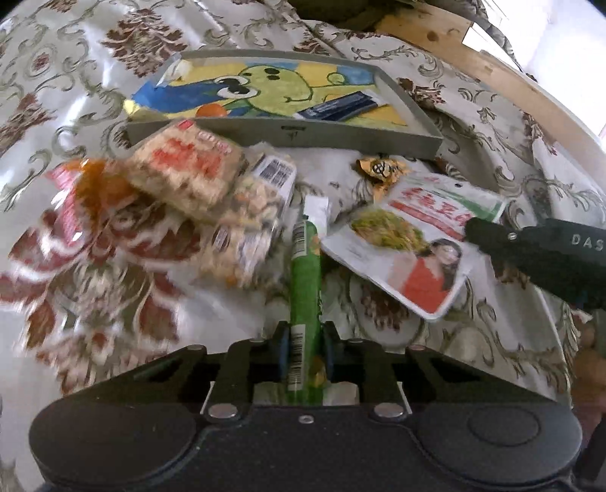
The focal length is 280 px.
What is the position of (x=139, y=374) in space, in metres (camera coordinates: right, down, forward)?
(-0.051, 0.034, 0.070)

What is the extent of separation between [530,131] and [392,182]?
28.2 cm

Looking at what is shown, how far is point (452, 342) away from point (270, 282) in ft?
0.441

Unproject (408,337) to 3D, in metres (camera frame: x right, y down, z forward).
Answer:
(0.068, 0.052, 0.178)

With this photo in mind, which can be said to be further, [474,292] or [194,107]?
[194,107]

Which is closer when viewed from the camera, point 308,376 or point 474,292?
point 308,376

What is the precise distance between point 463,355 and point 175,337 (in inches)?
7.36

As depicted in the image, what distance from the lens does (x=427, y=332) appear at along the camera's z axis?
181 mm

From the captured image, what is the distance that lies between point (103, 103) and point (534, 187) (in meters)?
0.590

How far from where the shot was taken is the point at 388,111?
373mm

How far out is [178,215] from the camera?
0.183m

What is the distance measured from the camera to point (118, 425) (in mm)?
46

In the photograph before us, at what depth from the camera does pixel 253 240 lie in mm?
167

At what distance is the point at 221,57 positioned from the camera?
0.368 metres

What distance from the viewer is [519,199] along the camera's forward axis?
26.7cm

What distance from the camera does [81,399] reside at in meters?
0.051

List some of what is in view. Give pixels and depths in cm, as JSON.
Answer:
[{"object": "dark blue packet", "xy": [341, 106], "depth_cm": 33.2}, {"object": "floral cloth", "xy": [94, 295], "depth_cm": 13.9}, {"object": "small yellow wrapper", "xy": [383, 170], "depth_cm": 26.5}, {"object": "red-and-beige cracker pack", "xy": [186, 170], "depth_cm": 16.9}, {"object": "orange-red bag", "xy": [79, 197], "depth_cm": 14.6}, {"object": "grey tray", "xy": [287, 134], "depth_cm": 25.9}]

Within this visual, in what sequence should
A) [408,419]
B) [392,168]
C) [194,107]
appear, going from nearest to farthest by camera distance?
[408,419]
[392,168]
[194,107]
